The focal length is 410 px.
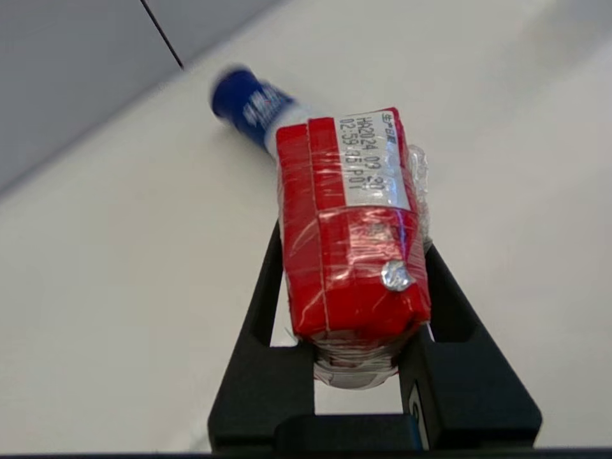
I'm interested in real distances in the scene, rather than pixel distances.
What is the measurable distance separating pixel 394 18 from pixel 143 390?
0.392 m

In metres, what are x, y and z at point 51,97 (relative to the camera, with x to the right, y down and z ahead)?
(-0.222, -0.115, 0.364)

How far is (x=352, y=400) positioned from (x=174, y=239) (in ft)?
0.620

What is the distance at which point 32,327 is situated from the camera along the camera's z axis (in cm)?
32.9

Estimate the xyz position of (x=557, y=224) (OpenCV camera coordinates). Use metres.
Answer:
(0.176, -0.003, 0.281)

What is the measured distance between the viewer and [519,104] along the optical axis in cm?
33.0

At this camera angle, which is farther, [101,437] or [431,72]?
[431,72]

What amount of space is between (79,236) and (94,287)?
54 mm

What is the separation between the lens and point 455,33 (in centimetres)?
37.6

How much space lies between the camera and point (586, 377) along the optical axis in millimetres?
238

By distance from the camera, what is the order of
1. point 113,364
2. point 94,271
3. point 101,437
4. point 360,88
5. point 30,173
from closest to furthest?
point 101,437, point 113,364, point 94,271, point 360,88, point 30,173

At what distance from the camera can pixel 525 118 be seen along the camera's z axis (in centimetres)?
32.2

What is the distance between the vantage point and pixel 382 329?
0.068m

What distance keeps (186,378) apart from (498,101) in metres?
0.324

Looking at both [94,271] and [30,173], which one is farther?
[30,173]

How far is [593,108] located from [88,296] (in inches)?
16.77

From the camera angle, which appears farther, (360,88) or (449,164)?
(360,88)

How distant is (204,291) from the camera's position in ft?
1.027

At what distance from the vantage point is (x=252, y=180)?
1.145 feet

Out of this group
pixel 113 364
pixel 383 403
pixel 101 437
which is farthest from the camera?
pixel 113 364

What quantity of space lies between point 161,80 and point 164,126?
57mm

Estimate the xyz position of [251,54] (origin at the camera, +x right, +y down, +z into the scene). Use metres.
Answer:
(-0.054, -0.175, 0.415)

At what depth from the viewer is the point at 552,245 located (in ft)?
0.905
